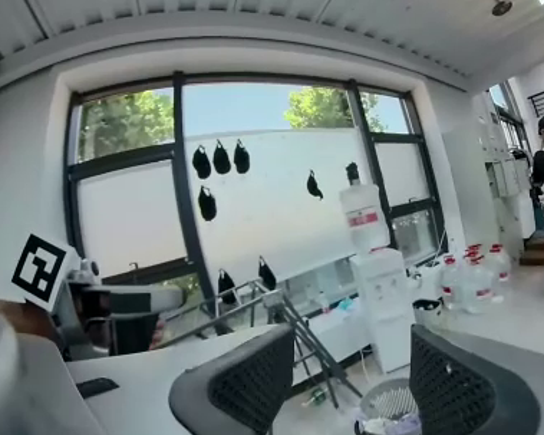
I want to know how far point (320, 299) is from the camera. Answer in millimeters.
Looks like 1656 mm.
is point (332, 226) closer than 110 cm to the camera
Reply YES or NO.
NO.
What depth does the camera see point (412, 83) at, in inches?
Roughly 80.7 in.
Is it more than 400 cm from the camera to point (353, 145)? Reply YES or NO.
NO.
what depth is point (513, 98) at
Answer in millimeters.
About 3391 mm.
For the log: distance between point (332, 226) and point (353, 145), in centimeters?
Around 86.9 cm.
